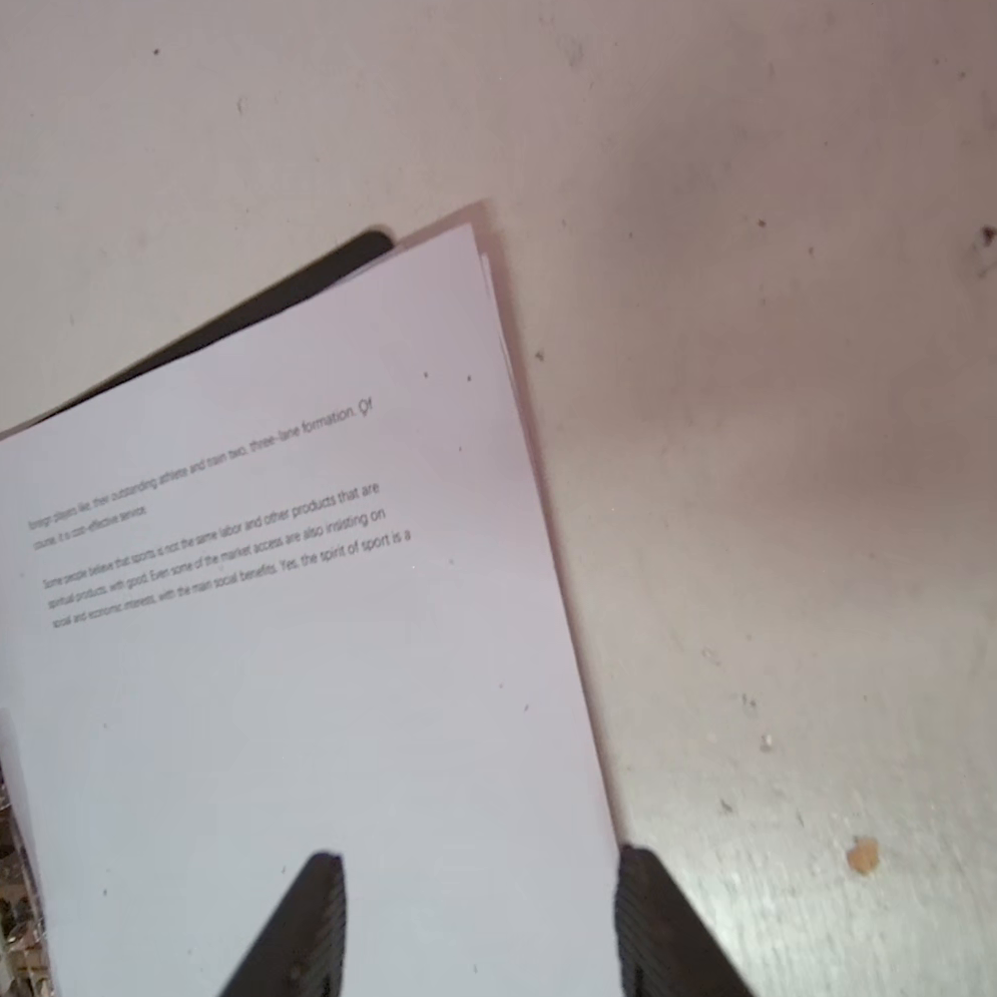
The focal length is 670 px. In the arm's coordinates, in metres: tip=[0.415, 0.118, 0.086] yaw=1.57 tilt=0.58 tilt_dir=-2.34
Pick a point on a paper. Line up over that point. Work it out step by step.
Paper: at (257, 579)
Where the gripper would land: (593, 713)
Offset right in the picture ≈ -0.098 m
Offset up in the picture ≈ 0.023 m
Picture right, in the arm's axes = (cos(yaw), sin(yaw)) = (cos(1.57), sin(1.57)) = (0.001, 1.000)
Picture up, in the arm's axes = (-sin(yaw), cos(yaw)) = (-1.000, 0.001)
Move = offset right * picture right + offset up * picture up = -0.098 * (0.001, 1.000) + 0.023 * (-1.000, 0.001) = (-0.023, -0.098) m
Target = tip + move = (0.415, 0.118) + (-0.023, -0.098) = (0.392, 0.020) m
Distance to move = sqrt((-0.023)^2 + (-0.098)^2) = 0.101 m
Lined up before moving (within 0.02 m)? 0.101 >= 0.02, so no
